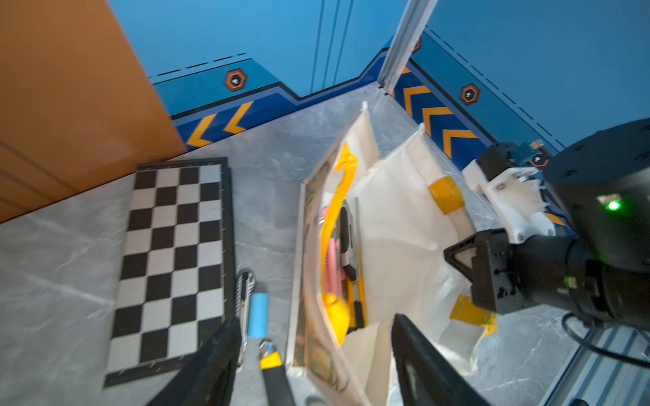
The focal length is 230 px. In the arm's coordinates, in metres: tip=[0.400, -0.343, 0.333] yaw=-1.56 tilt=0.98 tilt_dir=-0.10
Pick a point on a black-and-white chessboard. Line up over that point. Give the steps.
Black-and-white chessboard: at (172, 253)
Spot straight below the gripper: (286, 330)
Gap right in the picture: about -0.187 m
Gap up in the picture: about 0.099 m
Picture right, in the arm's axes = (cos(yaw), sin(yaw)) = (cos(-1.56), sin(-1.56)) = (0.011, -1.000)
Picture up, in the arm's axes = (-sin(yaw), cos(yaw)) = (1.000, 0.011)
Move = gap right * picture right + gap up * picture up = -0.187 * (0.011, -1.000) + 0.099 * (1.000, 0.011) = (0.097, 0.188) m
Goal = tip + move = (0.400, -0.343) + (0.097, 0.188) = (0.497, -0.155) m
Distance to move = sqrt(0.097^2 + 0.188^2) = 0.212 m
Lined up already (within 0.02 m)? 0.212 >= 0.02, so no
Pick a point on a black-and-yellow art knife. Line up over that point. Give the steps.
Black-and-yellow art knife: at (275, 372)
Spot straight below the gripper: (286, 330)
Gap right in the picture: about -0.013 m
Gap up in the picture: about -0.052 m
Picture right, in the arm's axes = (cos(yaw), sin(yaw)) = (cos(-1.56), sin(-1.56)) = (0.011, -1.000)
Picture up, in the arm's axes = (-sin(yaw), cos(yaw)) = (1.000, 0.011)
Move = gap right * picture right + gap up * picture up = -0.013 * (0.011, -1.000) + (-0.052) * (1.000, 0.011) = (-0.052, 0.012) m
Goal = tip + move = (0.400, -0.343) + (-0.052, 0.012) = (0.348, -0.331) m
Distance to move = sqrt((-0.052)^2 + 0.012^2) = 0.053 m
Lined up already (within 0.02 m)? 0.053 >= 0.02, so no
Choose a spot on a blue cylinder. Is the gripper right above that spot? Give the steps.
Blue cylinder: at (258, 312)
Spot straight below the gripper: (286, 330)
Gap right in the picture: about -0.046 m
Gap up in the picture: about 0.023 m
Picture right, in the arm's axes = (cos(yaw), sin(yaw)) = (cos(-1.56), sin(-1.56)) = (0.011, -1.000)
Picture up, in the arm's axes = (-sin(yaw), cos(yaw)) = (1.000, 0.011)
Move = gap right * picture right + gap up * picture up = -0.046 * (0.011, -1.000) + 0.023 * (1.000, 0.011) = (0.022, 0.046) m
Goal = tip + move = (0.400, -0.343) + (0.022, 0.046) = (0.422, -0.297) m
Distance to move = sqrt(0.022^2 + 0.046^2) = 0.051 m
Lined up (within 0.02 m)? 0.051 >= 0.02, so no
